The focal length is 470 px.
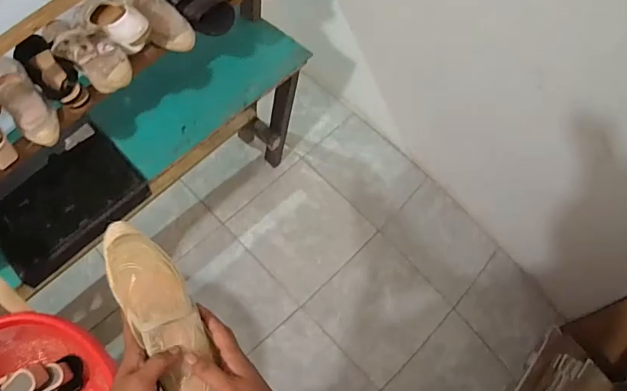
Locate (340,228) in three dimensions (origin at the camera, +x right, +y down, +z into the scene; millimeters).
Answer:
(96, 117, 1673)

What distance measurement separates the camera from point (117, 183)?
37.41 inches

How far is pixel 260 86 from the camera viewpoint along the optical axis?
1170 millimetres

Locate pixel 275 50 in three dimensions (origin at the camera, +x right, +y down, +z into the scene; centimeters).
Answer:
(-8.9, -38.6, 121.8)

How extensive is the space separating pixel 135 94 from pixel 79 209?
13.62 inches

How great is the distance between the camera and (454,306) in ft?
5.351

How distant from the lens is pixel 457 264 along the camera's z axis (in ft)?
5.511

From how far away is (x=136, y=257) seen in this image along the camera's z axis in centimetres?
52.8

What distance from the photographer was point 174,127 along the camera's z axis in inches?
42.33

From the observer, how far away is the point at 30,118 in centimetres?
75.3

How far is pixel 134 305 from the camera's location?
49.3 cm

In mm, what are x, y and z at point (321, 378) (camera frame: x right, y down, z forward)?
(50, 579, 1436)

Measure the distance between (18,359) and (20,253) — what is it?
32.5 cm

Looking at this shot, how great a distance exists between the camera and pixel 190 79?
1.142 metres
